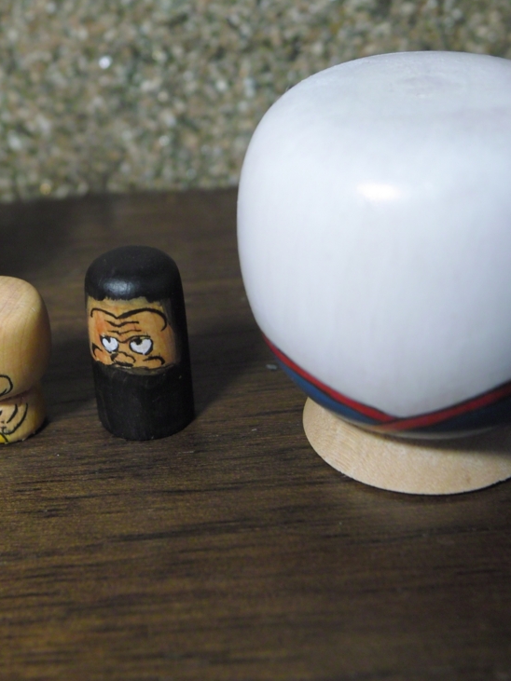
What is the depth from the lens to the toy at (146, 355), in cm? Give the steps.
Opposite edges: (128, 246), (150, 439)
Physical span across the view ~ 2.8 cm
Span in the image = sqrt((150 - 128)**2 + (439 - 246)**2) = 194 px
Focal length ~ 1000 px
Distance = focal length * physical span / span in the image = 1000 * 2.8 / 194 = 14.4 cm
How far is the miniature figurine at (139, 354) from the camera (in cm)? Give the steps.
Opposite edges: (130, 245), (149, 439)
Physical span across the view ~ 2.8 cm
Span in the image = sqrt((149 - 130)**2 + (439 - 245)**2) = 195 px
Distance = focal length * physical span / span in the image = 1000 * 2.8 / 195 = 14.4 cm
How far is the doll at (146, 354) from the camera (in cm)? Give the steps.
Opposite edges: (127, 245), (149, 439)
Physical span across the view ~ 2.8 cm
Span in the image = sqrt((149 - 127)**2 + (439 - 245)**2) = 195 px
Distance = focal length * physical span / span in the image = 1000 * 2.8 / 195 = 14.4 cm
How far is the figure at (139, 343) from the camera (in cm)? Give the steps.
Opposite edges: (129, 245), (150, 439)
Physical span across the view ~ 2.8 cm
Span in the image = sqrt((150 - 129)**2 + (439 - 245)**2) = 195 px
Distance = focal length * physical span / span in the image = 1000 * 2.8 / 195 = 14.4 cm
